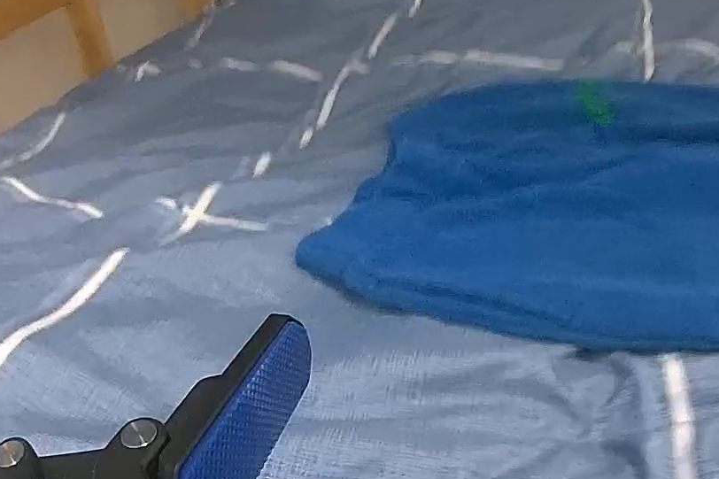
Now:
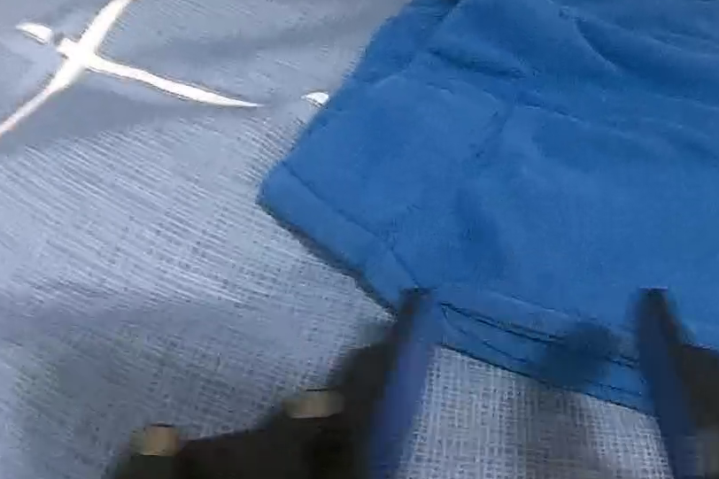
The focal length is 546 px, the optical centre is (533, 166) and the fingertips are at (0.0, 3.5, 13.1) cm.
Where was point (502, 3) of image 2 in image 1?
[415, 160]
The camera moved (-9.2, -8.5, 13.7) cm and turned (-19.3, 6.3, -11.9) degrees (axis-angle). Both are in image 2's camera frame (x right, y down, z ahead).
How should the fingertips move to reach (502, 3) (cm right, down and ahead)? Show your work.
Match in image 1: (415, 160)
Lens distortion: small
With the camera's turn undone = (415, 160) rotated by (19.3, -6.3, 11.9) degrees = (364, -69)
Shift in x = 364 - 502 = -138 px
Pixels from centre = 364 - 533 = -169 px
Depth = (focal length * move right - pixels from centre * move ahead) / shift = (546 * (-9.2) - (-169) * 13.7) / (-138) = (-5023.2 - (-2315.3)) / (-138) = -2707.9 / (-138) = 19.6 cm
Right of the camera = (x - centre x) * depth / focal length = (502 - 533) * 19.6 / 546 = -1.1 cm
Down from the camera = (y - centre y) * depth / focal length = (3 - 166) * 19.6 / 546 = -5.9 cm
Offset = (right, down, depth) - fingertips = (-1.1, -5.9, 19.6) - (0.0, 3.5, 13.1) = (-1.1, -9.4, 6.5) cm
Between the fingers? no
